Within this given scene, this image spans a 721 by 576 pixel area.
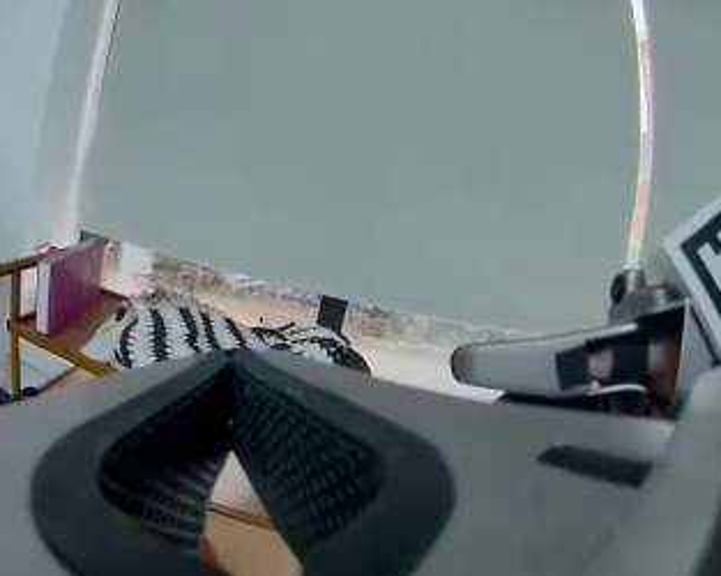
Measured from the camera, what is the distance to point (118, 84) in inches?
31.32

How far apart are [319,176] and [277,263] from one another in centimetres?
26.8

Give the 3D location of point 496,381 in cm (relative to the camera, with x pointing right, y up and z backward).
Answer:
(8.2, -5.7, -22.7)

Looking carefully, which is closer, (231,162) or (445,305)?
(231,162)

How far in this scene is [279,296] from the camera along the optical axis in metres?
1.333

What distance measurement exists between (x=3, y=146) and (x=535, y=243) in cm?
164.3

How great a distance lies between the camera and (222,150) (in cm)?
87.4

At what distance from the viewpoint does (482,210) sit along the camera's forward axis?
0.944m

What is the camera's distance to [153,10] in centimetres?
73.6

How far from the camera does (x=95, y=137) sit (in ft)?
2.750

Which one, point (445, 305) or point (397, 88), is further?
point (445, 305)

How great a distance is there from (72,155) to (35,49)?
39.0cm

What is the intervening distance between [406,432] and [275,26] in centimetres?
105.7

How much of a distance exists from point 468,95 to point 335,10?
1.424 feet

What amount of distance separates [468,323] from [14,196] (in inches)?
55.68

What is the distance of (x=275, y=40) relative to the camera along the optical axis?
79.8 cm

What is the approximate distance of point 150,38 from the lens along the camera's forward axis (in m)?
0.763

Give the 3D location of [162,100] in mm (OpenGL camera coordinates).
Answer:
(-572, 557, -823)

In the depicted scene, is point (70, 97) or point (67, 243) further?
point (67, 243)

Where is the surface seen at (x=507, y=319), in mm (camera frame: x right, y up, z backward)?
(397, -92, -1016)

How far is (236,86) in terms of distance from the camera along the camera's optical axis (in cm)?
82.7
